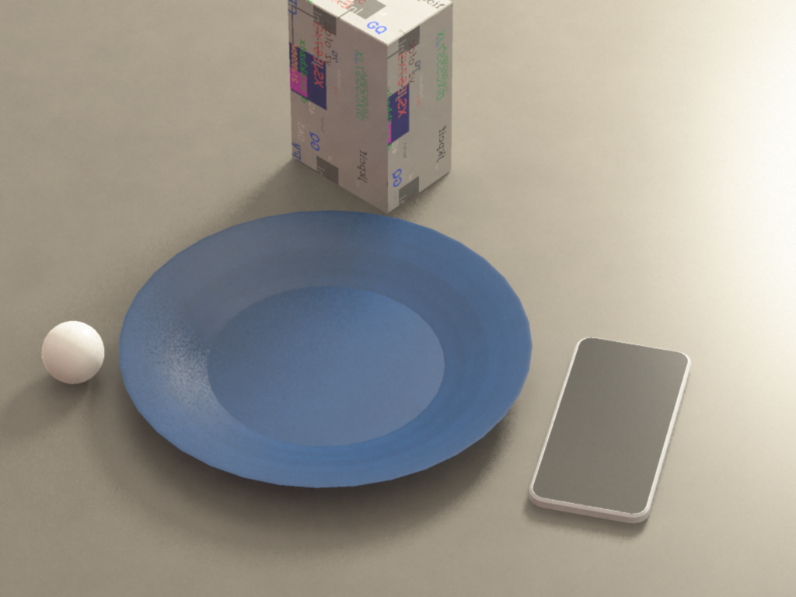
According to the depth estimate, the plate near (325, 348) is 2.3 m from the camera.
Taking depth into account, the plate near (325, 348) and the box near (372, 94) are 0.2 m apart.
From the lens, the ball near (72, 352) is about 2.2 m away.
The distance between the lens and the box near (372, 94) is 2.3 m.
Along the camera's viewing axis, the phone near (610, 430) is 2.2 m out.
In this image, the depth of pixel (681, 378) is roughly 2.2 m.
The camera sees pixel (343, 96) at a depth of 2.4 m.
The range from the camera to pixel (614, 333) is 2.3 m.
